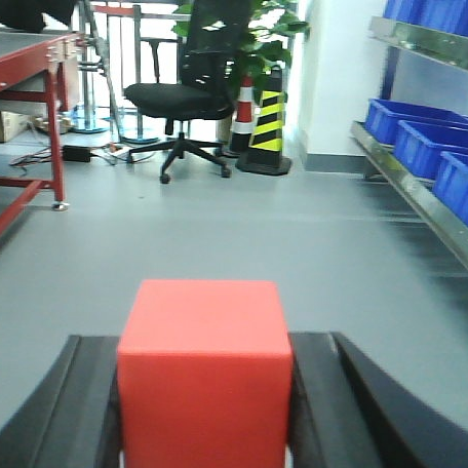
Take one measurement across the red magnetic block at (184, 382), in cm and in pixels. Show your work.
True span: about 3.2 cm
Endpoints: (118, 381), (290, 386)
Span in the image = sqrt((290 - 118)^2 + (386 - 381)^2) = 172 px
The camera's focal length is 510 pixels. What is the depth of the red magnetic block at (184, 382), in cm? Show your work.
Distance = focal length * true span / span in the image = 510 * 3.2 / 172 = 9.5 cm
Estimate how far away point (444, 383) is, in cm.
151.9
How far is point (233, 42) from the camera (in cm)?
284.0
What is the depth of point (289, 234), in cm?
236.0
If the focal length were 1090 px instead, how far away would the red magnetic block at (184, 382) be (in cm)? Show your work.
Distance = focal length * true span / span in the image = 1090 * 3.2 / 172 = 20.3 cm
